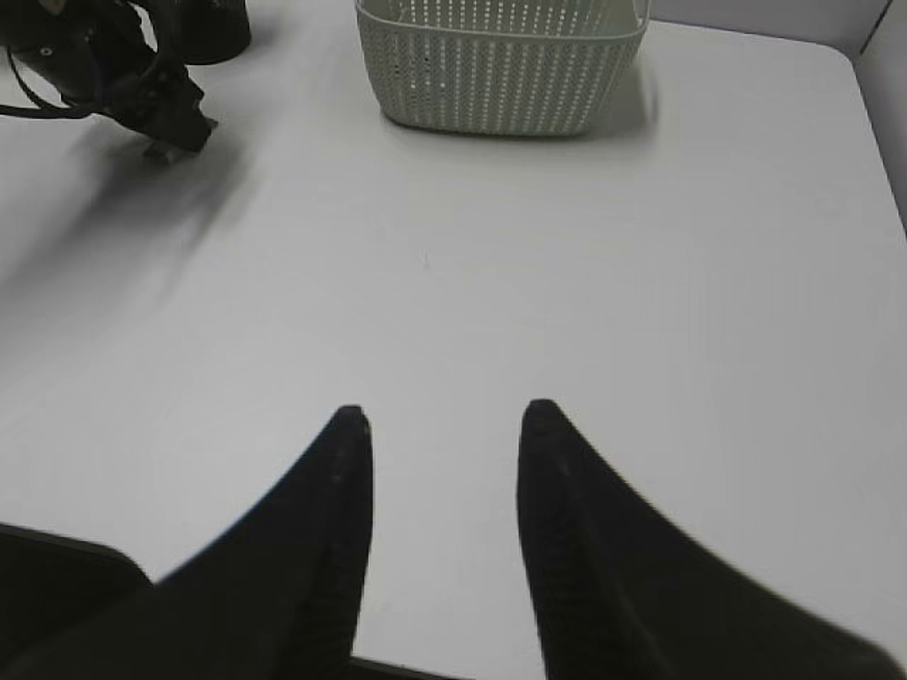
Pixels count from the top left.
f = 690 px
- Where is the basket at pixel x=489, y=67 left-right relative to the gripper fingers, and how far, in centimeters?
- right: 3.6 centimeters
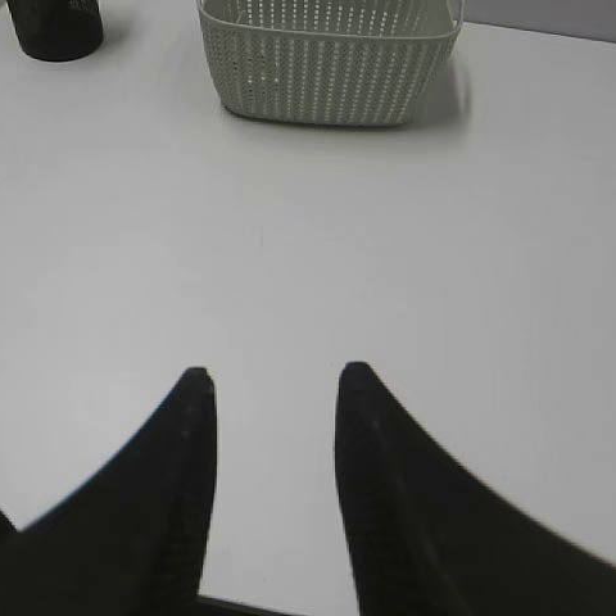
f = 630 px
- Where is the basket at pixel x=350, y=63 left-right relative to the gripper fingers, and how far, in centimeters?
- right: 6.2 centimeters
